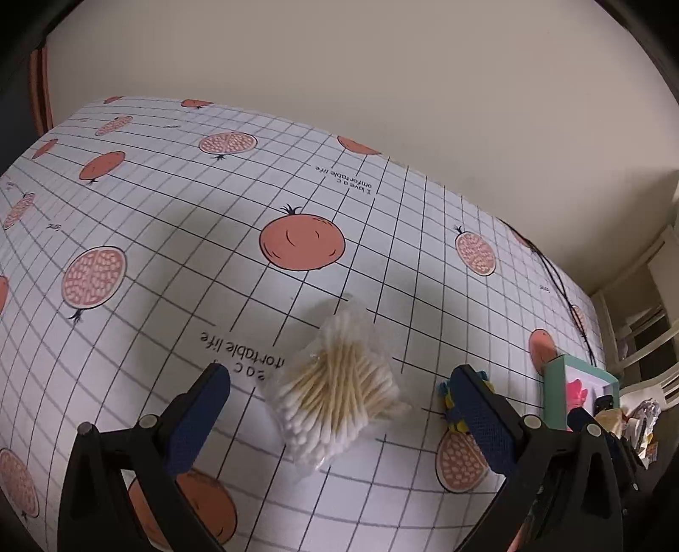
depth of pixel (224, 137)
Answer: 26.2 centimeters.
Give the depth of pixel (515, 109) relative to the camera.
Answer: 24.7 centimeters.
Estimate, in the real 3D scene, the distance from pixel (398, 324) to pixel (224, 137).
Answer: 29.6 centimeters.
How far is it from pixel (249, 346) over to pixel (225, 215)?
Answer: 11.7 centimeters.
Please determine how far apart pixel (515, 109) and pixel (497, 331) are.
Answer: 33.2 centimeters.
